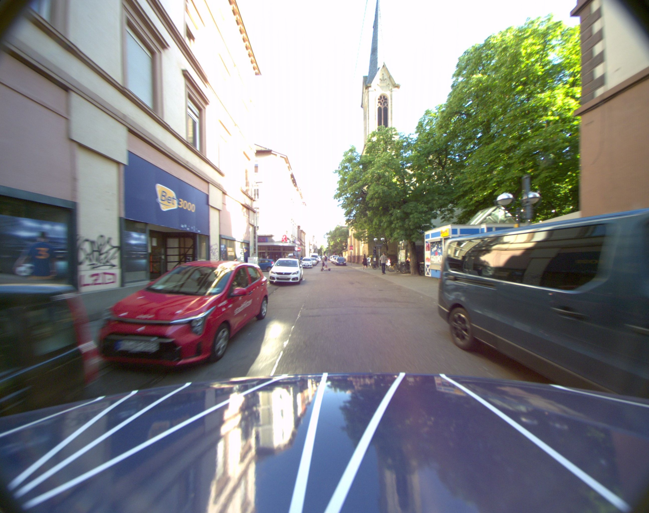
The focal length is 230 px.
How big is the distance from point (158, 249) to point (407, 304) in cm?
992

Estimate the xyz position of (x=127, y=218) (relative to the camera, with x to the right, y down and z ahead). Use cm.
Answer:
(-532, -109, 610)

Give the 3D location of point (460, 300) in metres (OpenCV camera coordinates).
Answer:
(2.24, 0.69, 3.79)

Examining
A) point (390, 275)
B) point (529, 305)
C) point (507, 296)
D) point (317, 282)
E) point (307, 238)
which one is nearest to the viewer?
point (529, 305)

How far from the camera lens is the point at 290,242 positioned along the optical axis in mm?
33954

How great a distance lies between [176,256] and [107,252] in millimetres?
4008

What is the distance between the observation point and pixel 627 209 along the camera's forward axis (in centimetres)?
485

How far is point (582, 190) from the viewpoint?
5.62 metres

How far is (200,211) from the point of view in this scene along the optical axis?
9764mm

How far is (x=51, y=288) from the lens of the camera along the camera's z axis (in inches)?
184

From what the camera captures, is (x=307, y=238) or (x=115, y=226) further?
(x=307, y=238)

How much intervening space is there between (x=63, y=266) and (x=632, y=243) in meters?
8.23

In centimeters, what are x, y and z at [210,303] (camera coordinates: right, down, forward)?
(-188, 72, 371)

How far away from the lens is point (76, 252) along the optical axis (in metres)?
4.87

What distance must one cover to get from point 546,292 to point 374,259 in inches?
1060

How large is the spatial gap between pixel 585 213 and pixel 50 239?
468 inches

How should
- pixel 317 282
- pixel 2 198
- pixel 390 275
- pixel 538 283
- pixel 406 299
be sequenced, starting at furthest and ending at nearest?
pixel 390 275 > pixel 317 282 > pixel 406 299 > pixel 2 198 > pixel 538 283

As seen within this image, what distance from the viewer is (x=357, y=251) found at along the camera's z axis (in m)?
45.0

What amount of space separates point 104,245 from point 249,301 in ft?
13.2

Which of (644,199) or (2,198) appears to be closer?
(2,198)

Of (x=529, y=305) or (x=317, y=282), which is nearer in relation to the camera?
(x=529, y=305)

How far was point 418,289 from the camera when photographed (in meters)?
11.4

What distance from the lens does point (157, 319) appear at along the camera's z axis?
314 cm
